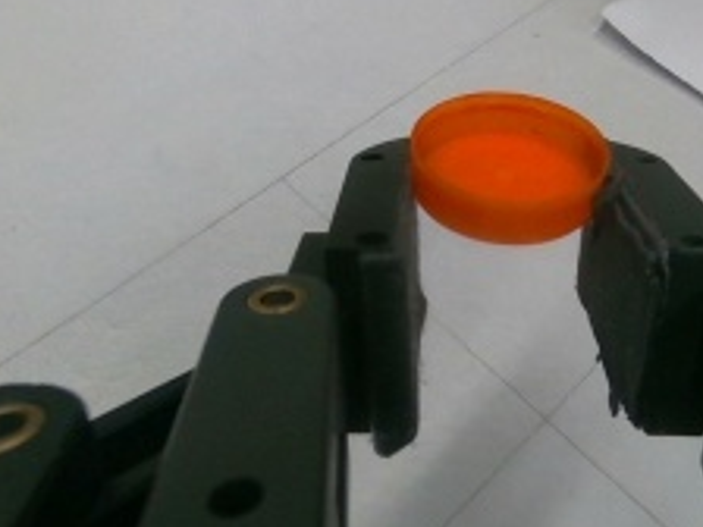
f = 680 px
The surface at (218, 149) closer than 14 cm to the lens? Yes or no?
no
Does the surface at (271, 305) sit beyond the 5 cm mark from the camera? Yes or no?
yes
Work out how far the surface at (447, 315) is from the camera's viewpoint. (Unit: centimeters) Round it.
16 cm
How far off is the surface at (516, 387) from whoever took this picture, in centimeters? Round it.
15 cm
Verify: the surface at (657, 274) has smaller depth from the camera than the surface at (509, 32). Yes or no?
yes
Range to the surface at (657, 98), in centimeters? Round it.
19 cm
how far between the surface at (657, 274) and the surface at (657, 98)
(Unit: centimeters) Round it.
14 cm
